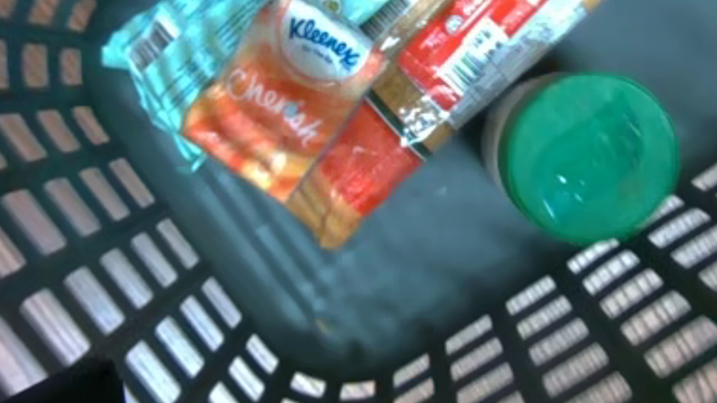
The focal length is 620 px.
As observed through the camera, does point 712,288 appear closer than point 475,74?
Yes

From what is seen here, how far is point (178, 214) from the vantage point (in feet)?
1.04

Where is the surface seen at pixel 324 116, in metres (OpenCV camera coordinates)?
(-0.013, -0.035, 0.253)

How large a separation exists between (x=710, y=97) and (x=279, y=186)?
0.722 ft

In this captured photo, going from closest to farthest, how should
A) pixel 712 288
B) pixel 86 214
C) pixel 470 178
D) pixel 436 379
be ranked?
1. pixel 712 288
2. pixel 86 214
3. pixel 436 379
4. pixel 470 178

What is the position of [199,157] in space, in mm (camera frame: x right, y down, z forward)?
(-76, -22, 312)

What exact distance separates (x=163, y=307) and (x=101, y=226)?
4.2 cm

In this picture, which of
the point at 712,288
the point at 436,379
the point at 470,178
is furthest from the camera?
the point at 470,178

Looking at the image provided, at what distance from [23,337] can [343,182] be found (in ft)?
0.44

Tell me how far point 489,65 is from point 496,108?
24mm

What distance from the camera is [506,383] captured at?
25.2 centimetres

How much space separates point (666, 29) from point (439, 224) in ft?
0.50

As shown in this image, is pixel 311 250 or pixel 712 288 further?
pixel 311 250

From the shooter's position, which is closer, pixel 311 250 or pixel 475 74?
pixel 475 74

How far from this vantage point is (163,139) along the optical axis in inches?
12.42

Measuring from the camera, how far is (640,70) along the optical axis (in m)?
0.29

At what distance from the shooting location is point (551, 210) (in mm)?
226

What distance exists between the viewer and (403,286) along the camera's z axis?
0.33 metres

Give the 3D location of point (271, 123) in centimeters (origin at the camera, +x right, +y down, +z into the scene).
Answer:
(-3.4, -3.1, 25.3)

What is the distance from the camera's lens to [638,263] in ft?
0.85

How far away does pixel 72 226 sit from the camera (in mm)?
255

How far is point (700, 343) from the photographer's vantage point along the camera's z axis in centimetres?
19.8

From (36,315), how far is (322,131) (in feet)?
0.39
